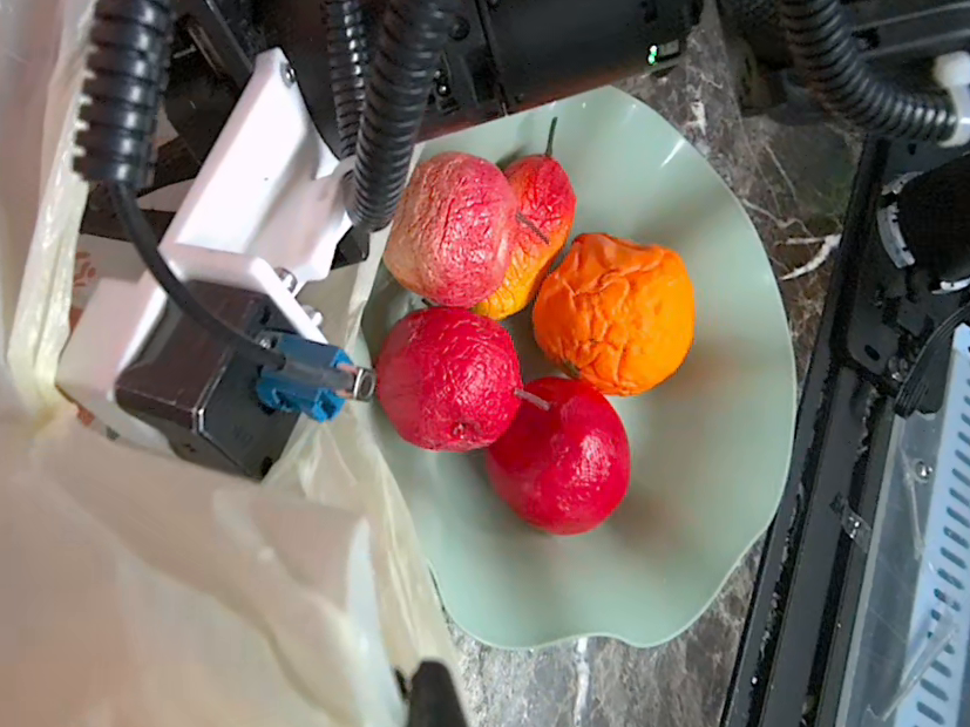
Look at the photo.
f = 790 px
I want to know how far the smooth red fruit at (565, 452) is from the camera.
Around 31 centimeters
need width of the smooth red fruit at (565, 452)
Around 5 centimeters
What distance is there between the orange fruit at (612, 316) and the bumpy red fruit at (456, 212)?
Around 8 centimeters
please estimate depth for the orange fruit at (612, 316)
Around 33 centimeters
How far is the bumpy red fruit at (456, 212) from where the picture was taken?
Around 30 centimeters
